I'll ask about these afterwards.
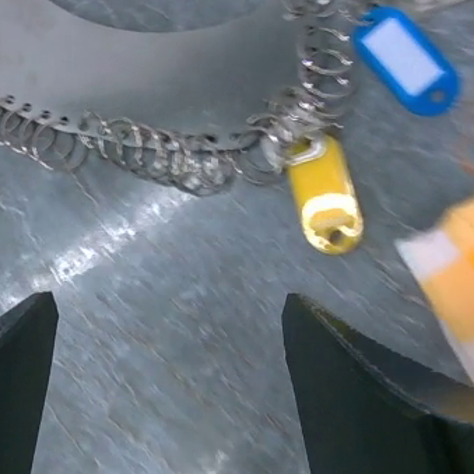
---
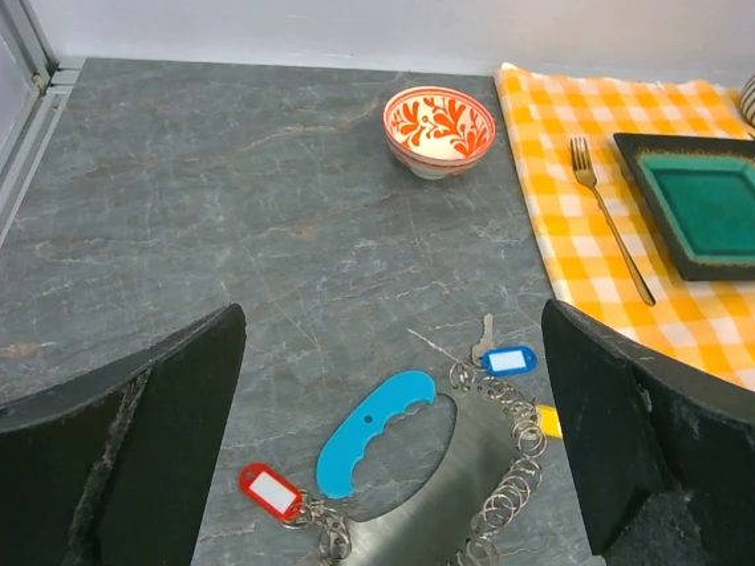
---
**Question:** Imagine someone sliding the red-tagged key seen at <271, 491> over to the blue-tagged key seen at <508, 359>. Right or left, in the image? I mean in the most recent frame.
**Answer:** Right

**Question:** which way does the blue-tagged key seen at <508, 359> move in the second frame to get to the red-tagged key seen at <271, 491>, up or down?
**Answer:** Down

